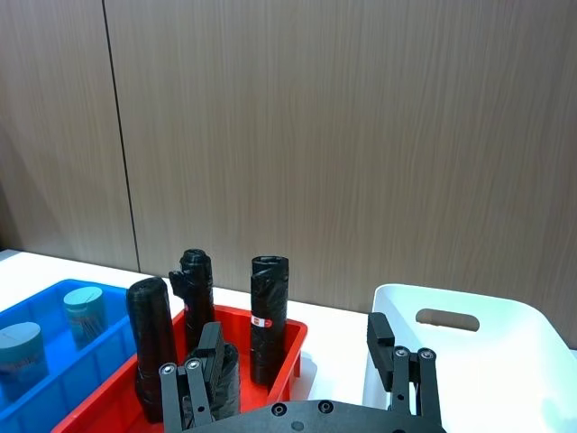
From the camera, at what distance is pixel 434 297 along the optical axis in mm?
465

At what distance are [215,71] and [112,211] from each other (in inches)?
14.14

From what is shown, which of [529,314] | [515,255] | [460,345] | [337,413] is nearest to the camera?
[337,413]

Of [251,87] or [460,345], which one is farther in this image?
[251,87]

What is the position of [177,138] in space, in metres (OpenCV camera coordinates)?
(-0.195, -0.139, 0.628)

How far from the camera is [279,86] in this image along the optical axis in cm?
54.7

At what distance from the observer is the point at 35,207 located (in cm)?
77.5

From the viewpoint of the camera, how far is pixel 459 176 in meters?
0.507

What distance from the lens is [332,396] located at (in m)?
0.444

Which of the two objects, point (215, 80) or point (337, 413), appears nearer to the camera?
point (337, 413)

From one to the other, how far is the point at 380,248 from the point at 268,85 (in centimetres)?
31.4

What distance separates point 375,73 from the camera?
501 mm

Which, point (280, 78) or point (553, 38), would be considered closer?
point (553, 38)

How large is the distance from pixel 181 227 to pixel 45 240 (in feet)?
1.201

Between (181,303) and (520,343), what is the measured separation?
0.522 metres

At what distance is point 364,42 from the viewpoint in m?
0.493

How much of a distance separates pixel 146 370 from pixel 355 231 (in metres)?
0.360

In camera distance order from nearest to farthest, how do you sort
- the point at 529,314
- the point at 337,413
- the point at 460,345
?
the point at 337,413, the point at 529,314, the point at 460,345

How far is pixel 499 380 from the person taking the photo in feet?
1.467

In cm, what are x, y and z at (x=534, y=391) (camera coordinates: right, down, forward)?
(28.3, 20.0, 40.3)

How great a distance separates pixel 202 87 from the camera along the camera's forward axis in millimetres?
586

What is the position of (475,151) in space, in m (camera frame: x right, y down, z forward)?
(0.263, -0.092, 0.491)

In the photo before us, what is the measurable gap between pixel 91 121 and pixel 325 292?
543mm
